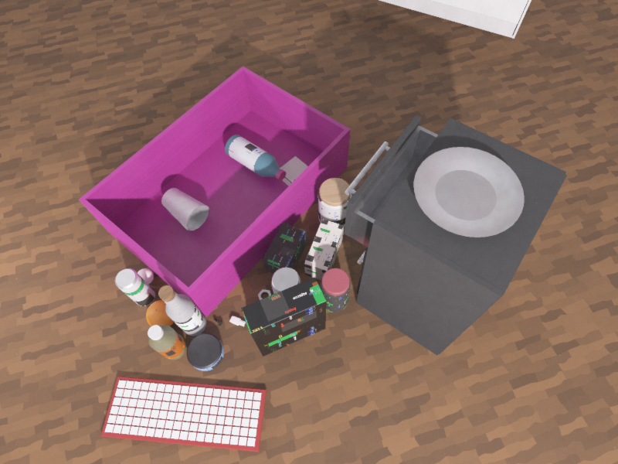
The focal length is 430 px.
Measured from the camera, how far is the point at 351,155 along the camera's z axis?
1.333 metres

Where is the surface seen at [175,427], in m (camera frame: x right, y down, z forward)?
(-0.299, 0.437, 0.966)

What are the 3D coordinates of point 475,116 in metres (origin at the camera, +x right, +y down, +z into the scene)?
(0.539, -0.374, 1.395)

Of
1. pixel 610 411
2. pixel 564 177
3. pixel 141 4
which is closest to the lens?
pixel 564 177

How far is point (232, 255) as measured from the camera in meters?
1.022

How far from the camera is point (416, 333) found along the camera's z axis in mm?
1013

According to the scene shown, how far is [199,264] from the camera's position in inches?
46.04

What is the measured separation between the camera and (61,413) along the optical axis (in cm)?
100.2

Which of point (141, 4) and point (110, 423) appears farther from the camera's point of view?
point (141, 4)

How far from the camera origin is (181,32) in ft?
5.343

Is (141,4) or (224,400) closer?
(224,400)

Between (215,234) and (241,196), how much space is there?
14.2 cm

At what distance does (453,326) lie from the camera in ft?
2.828

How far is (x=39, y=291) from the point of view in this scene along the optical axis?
114.8 centimetres

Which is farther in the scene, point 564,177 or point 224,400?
point 224,400

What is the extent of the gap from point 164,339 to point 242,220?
0.406 m

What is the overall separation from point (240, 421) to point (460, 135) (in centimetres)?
76.7

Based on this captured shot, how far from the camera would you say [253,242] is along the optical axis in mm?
1075

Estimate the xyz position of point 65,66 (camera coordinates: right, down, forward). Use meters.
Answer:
(-0.881, -0.596, 1.557)

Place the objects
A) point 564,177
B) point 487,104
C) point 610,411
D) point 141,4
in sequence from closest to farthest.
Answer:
point 564,177 < point 610,411 < point 487,104 < point 141,4

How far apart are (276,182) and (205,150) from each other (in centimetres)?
26.2

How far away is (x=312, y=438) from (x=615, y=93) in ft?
4.712

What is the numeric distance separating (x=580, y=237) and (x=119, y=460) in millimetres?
1281
